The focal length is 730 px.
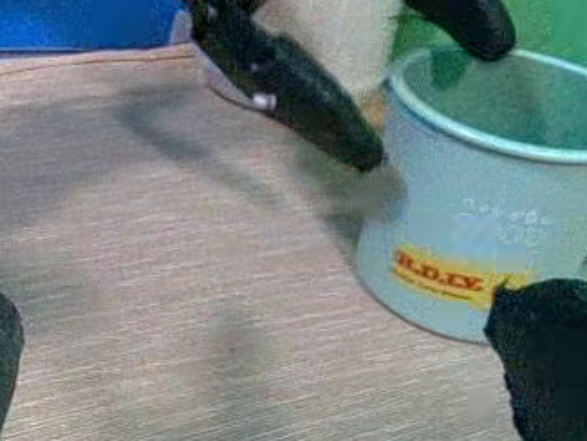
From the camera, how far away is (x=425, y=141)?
0.234 metres

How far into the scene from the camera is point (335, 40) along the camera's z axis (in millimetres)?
364

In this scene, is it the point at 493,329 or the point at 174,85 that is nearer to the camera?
the point at 493,329

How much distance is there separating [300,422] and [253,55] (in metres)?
0.113

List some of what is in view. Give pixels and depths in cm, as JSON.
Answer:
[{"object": "small yellow label", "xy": [443, 277], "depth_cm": 25.3}]

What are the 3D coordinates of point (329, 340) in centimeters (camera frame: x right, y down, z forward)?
(1.2, 4.2, 25.8)

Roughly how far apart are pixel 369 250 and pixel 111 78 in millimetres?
201

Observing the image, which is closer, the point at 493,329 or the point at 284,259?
the point at 493,329

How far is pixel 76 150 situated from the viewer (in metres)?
0.336

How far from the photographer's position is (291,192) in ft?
1.080

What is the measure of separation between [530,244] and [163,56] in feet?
0.869

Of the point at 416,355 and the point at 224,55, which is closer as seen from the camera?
the point at 224,55

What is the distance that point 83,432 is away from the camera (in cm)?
21.1

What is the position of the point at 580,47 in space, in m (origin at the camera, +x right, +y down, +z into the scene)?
(0.114, -0.069, 0.310)

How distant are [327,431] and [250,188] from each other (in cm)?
13.1

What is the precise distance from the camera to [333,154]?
0.228 meters

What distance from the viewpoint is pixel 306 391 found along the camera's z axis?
238mm

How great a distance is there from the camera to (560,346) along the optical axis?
87mm
